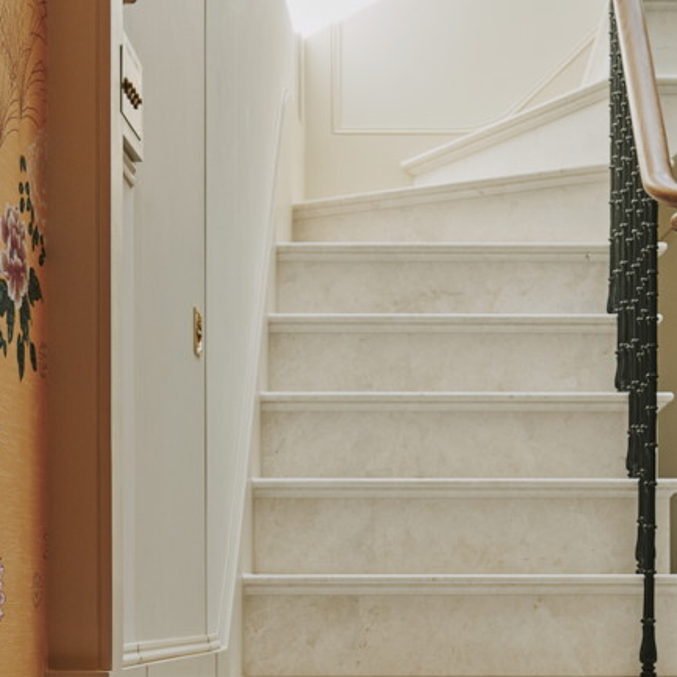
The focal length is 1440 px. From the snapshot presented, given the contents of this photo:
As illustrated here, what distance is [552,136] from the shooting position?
410 cm

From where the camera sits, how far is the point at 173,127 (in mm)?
2163

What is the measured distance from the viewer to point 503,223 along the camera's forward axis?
3844mm

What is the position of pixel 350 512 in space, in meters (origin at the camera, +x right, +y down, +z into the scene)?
(0.02, 0.35, 2.91)

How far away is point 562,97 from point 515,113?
1.98ft

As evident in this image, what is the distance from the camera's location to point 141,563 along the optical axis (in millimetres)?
1833

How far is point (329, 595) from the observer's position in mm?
2690

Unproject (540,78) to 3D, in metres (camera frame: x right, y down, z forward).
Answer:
(0.67, -0.85, 4.78)

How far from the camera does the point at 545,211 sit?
12.5 ft

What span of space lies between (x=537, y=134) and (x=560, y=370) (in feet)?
3.52

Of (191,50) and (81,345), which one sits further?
(191,50)

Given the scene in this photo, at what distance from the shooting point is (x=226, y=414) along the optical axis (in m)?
2.66

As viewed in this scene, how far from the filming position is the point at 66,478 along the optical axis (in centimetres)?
163

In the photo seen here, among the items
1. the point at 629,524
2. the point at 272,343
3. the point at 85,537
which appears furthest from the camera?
the point at 272,343

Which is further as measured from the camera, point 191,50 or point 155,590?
point 191,50

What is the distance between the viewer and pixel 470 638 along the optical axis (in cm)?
266

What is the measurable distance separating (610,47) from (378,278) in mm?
821

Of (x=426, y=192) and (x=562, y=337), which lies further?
(x=426, y=192)

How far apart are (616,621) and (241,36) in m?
1.43

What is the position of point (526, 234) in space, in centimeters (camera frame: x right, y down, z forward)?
(50, -27, 383)

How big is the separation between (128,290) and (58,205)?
0.15 metres

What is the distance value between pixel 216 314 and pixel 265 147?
109 cm

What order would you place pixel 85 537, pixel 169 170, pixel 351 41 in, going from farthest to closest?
pixel 351 41
pixel 169 170
pixel 85 537
